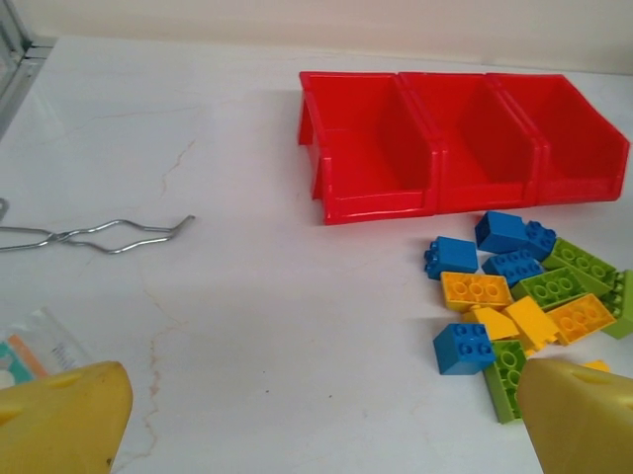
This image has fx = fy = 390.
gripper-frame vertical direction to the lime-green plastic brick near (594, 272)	Down
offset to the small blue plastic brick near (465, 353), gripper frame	Right by 11 centimeters / down by 14 centimeters / forward by 16 centimeters
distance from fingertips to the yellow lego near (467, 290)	30 centimeters
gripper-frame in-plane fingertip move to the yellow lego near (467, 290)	Right by 14 centimeters / down by 13 centimeters
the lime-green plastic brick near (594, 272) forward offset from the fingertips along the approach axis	28 centimeters
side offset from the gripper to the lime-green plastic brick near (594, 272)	Right by 28 centimeters
